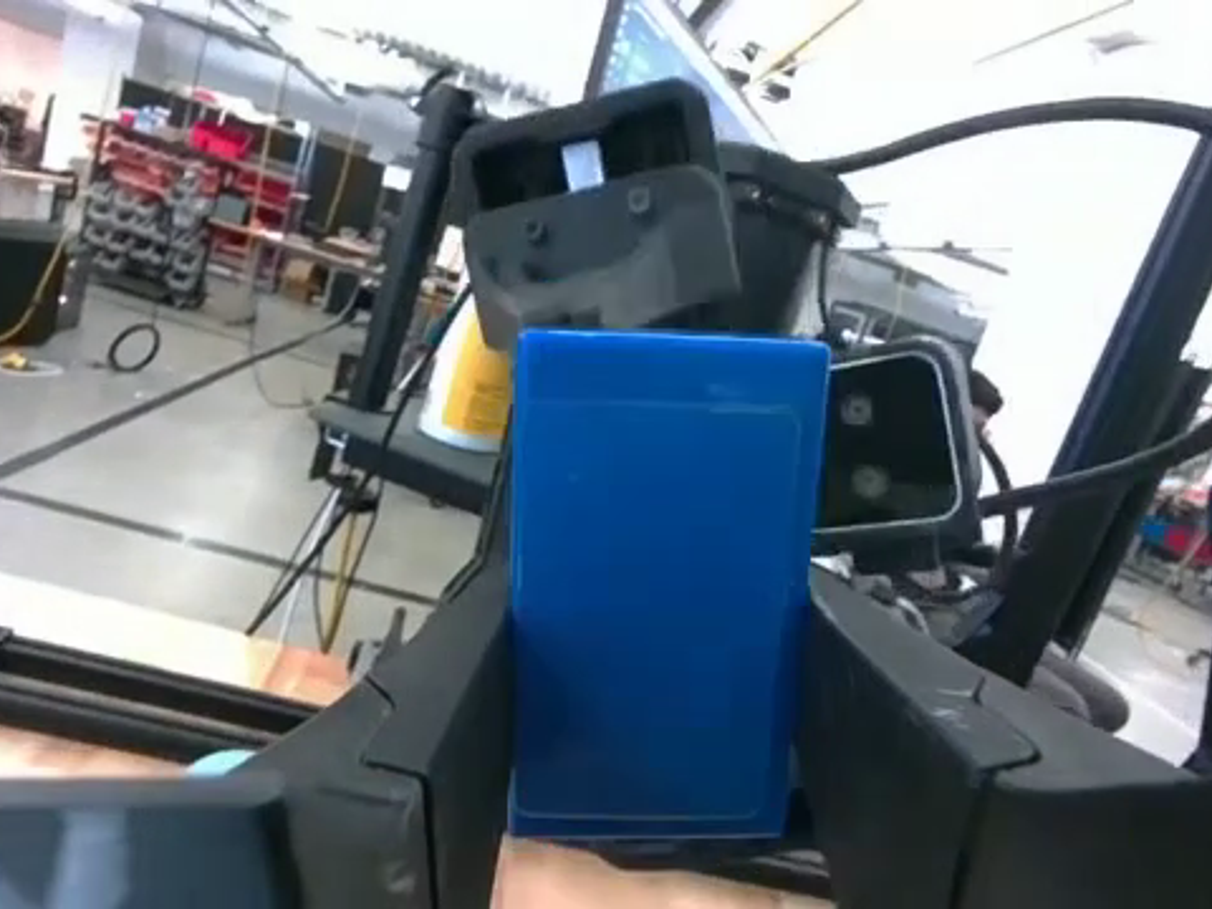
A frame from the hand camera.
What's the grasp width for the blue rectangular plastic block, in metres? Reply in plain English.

Just about 0.033 metres.

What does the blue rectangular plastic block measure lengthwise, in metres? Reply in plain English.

Probably 0.058 metres.

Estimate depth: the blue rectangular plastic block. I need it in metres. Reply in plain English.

The camera is 0.089 metres from the blue rectangular plastic block.

